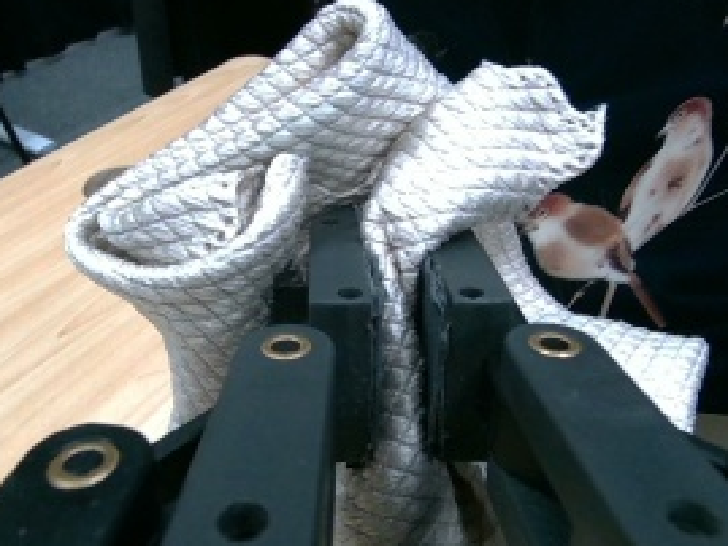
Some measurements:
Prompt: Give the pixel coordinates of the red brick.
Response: I can't answer that: there isn't a red brick in the photo.

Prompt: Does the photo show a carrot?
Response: no

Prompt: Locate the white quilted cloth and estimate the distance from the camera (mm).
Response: (366, 152), 104 mm

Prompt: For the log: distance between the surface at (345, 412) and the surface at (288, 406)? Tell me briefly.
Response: 20 mm or so.

